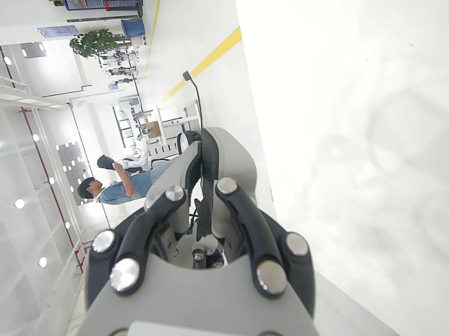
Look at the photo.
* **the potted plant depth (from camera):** 15.5 ft
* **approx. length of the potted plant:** 3.7 ft
